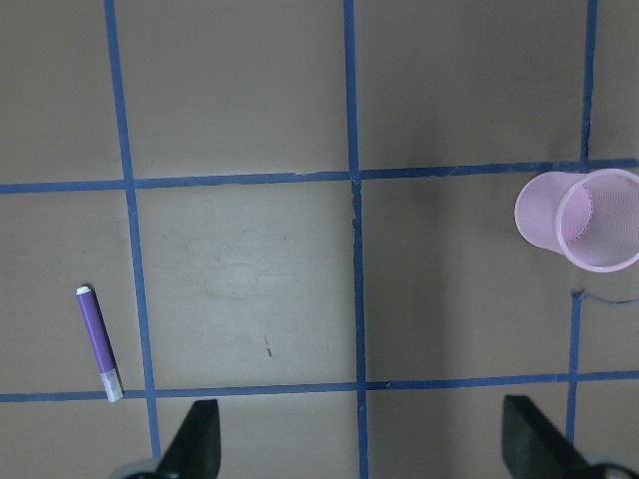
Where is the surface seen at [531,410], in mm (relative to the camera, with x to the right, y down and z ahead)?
(59, 48, 131)

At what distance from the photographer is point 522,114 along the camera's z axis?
479 mm

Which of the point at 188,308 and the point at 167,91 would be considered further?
the point at 188,308

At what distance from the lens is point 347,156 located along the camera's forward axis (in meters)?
0.486

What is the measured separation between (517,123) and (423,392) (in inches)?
12.27

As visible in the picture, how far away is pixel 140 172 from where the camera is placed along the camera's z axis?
1.606 feet

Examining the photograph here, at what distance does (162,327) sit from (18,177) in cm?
22.1

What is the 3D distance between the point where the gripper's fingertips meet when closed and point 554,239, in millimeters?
331

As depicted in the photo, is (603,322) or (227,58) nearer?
(227,58)

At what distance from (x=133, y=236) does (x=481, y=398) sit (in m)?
0.430

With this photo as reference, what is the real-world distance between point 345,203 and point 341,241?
0.042 m

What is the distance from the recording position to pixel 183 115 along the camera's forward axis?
1.575 feet

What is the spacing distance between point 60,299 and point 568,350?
0.570 meters

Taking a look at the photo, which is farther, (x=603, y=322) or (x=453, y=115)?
(x=603, y=322)

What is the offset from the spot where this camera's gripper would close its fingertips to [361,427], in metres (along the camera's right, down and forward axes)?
(0.034, 0.158, 0.375)

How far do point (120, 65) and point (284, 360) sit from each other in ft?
1.175

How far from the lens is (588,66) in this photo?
0.471m

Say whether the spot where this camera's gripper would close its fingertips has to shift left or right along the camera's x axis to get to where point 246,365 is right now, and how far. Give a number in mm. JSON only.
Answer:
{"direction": "left", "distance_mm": 98}

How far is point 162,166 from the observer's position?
0.488 metres

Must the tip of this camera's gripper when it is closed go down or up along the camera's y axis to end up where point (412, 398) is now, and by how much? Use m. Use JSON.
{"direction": "down", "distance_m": 0.123}

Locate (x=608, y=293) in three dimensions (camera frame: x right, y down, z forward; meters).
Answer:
(0.315, 0.058, 0.509)

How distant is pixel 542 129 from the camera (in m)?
0.481

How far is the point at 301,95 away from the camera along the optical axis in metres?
0.476

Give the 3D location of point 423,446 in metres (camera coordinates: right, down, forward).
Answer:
(0.118, 0.239, 0.539)

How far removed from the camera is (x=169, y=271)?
19.96 inches
